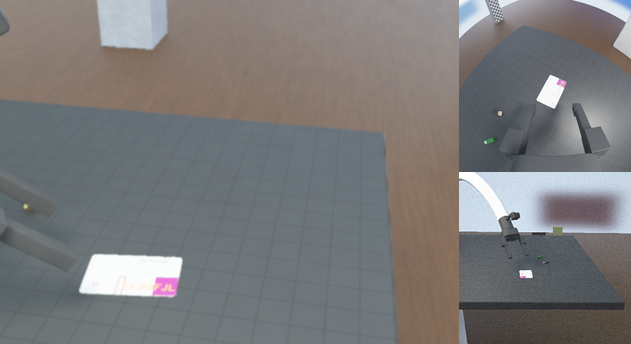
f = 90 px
> From where this photo was taken, how far away is the USB stick at (497, 112)? Roughly is fine. Reply in plain English.
The range from the camera to the USB stick at (497, 112) is 9 in.
> From where this photo was taken, how far away is the card at (551, 91)? Roughly is fine. Reply in plain English.
The range from the camera to the card at (551, 91) is 10 in.
> From where this photo was taken, how far away is the plug at (489, 140)? Roughly is fine. Reply in plain English.
The range from the camera to the plug at (489, 140) is 7 in.
> From where this photo was taken, how far away is the point at (622, 117)? Roughly is fine. Reply in plain English.
The range from the camera to the point at (622, 117) is 8 in.
> From where this photo was taken, how far away is the point at (546, 10)? Roughly is fine. Reply in plain English.
The range from the camera to the point at (546, 10) is 74 in.
> From where this photo was taken, how far away is the point at (513, 43)? Roughly is fine. Reply in plain English.
The range from the camera to the point at (513, 43) is 14 in.
